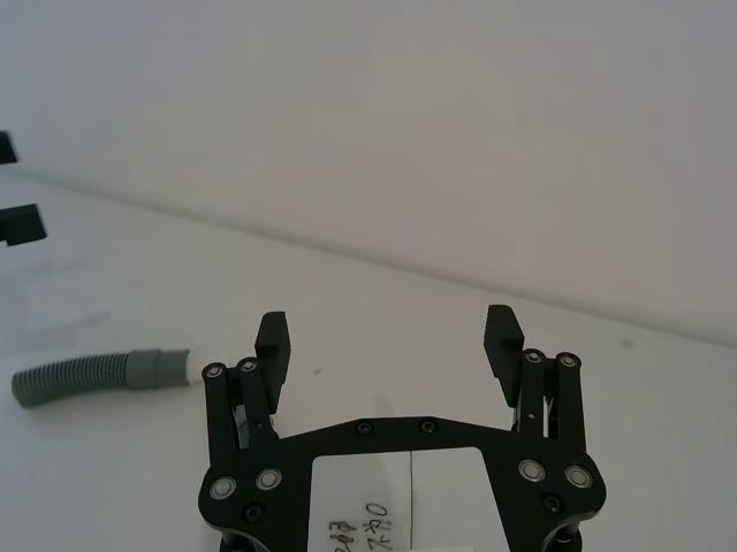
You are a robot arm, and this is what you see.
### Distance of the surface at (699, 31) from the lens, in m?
0.28

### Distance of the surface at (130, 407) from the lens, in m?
0.29

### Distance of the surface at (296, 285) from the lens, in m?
0.40

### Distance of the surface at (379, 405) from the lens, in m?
0.31

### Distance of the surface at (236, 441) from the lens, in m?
0.13

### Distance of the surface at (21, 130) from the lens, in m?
0.47

